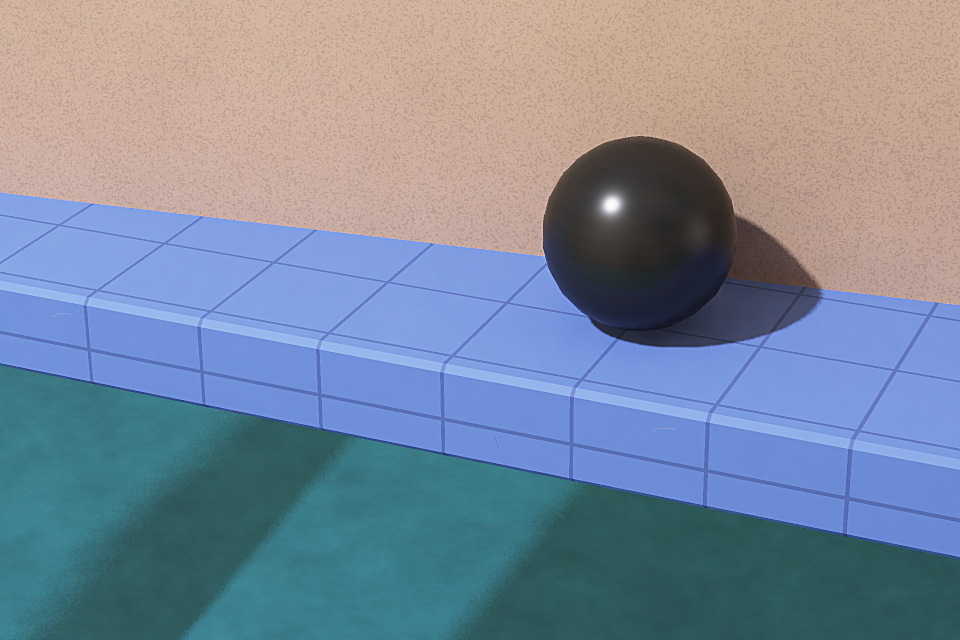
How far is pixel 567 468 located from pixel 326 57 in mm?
161

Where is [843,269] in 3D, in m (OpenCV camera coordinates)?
(0.111, -0.015, 0.697)

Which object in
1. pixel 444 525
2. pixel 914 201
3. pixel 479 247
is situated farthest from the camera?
pixel 444 525

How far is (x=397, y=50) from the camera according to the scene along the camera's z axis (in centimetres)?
71.3

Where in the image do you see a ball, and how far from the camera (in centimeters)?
[639,233], 64.1 centimeters

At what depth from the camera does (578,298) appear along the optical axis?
25.94 inches

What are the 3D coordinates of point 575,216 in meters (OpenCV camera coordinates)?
(0.027, -0.029, 0.649)

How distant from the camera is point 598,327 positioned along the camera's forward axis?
67.8 centimetres

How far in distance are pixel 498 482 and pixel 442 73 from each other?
1407 mm

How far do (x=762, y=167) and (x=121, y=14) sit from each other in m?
0.212

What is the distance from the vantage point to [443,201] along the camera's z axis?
730 mm

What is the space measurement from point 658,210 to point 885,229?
0.280ft

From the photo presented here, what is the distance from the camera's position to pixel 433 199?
2.396 ft

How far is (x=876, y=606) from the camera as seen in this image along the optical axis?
190.2cm

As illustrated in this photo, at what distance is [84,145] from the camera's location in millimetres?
762

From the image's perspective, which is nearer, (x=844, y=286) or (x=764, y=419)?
(x=764, y=419)

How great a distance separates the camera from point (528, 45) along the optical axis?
2.292 ft

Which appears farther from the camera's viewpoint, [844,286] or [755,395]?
[844,286]
